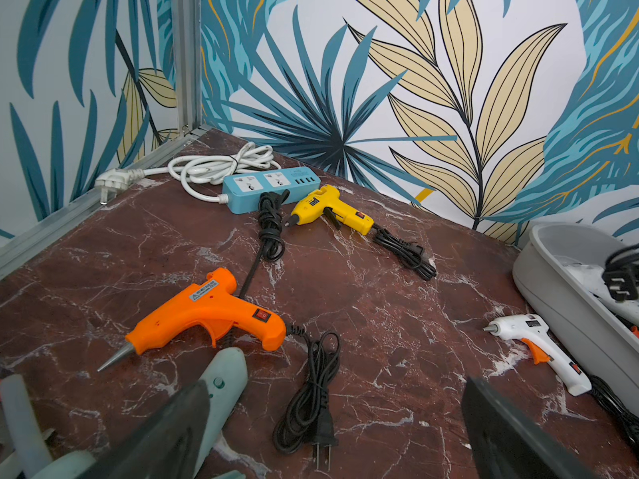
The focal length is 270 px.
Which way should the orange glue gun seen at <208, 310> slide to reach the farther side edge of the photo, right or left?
Right
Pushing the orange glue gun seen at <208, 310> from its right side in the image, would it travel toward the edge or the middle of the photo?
The edge
